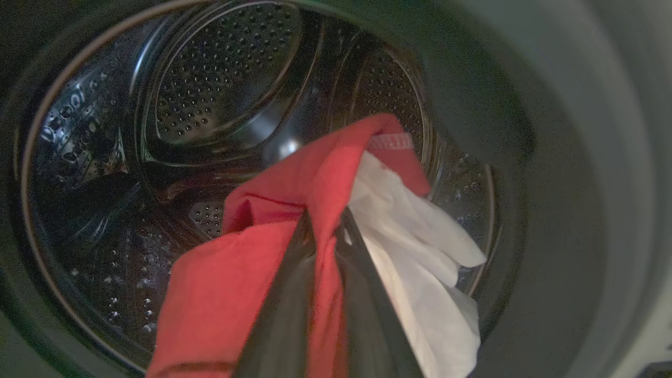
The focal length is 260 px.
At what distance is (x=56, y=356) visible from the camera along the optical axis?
15.5cm

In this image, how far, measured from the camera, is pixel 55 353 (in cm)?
15.6

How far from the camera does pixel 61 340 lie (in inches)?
6.49

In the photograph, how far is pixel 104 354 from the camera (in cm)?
19.1

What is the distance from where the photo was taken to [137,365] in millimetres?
214

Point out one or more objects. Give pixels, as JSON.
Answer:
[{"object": "steel drum", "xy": [220, 79]}]

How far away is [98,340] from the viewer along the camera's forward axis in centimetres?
19.8

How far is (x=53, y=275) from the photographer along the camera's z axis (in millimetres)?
180
